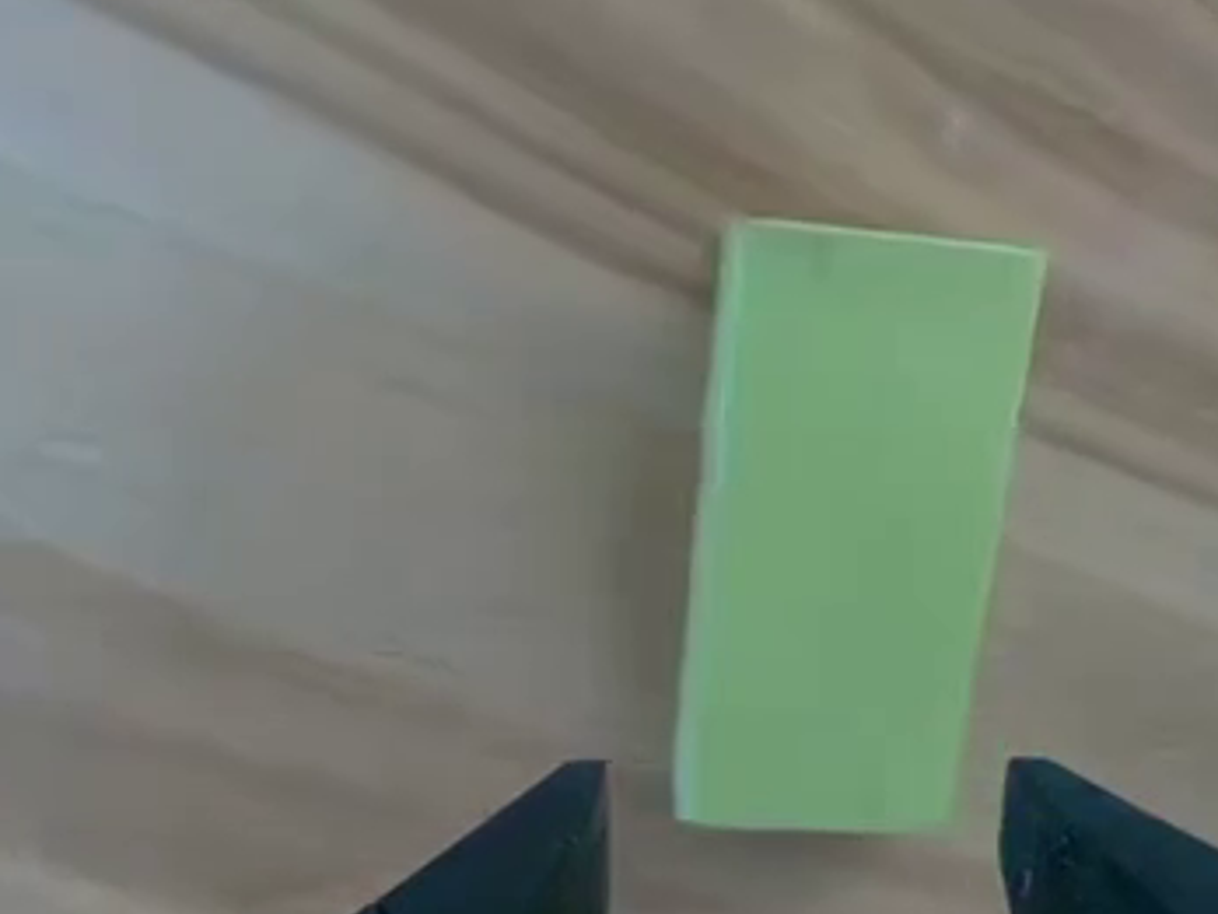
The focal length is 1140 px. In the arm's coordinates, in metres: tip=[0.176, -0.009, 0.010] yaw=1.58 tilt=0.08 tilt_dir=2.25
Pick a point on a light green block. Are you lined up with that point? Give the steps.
Light green block: at (873, 327)
Spot straight below the gripper: (804, 754)
Error right in the picture: about 0.005 m
Error up in the picture: about 0.044 m
Picture right, in the arm's axes = (cos(yaw), sin(yaw)) = (cos(1.58), sin(1.58)) = (-0.009, 1.000)
Picture up, in the arm's axes = (-sin(yaw), cos(yaw)) = (-1.000, -0.009)
Move = error right * picture right + error up * picture up = 0.005 * (-0.009, 1.000) + 0.044 * (-1.000, -0.009) = (-0.044, 0.005) m
Target = tip + move = (0.176, -0.009) + (-0.044, 0.005) = (0.132, -0.004) m
Distance to move = sqrt((-0.044)^2 + 0.005^2) = 0.044 m
Lined up (within 0.02 m)? 0.044 >= 0.02, so no
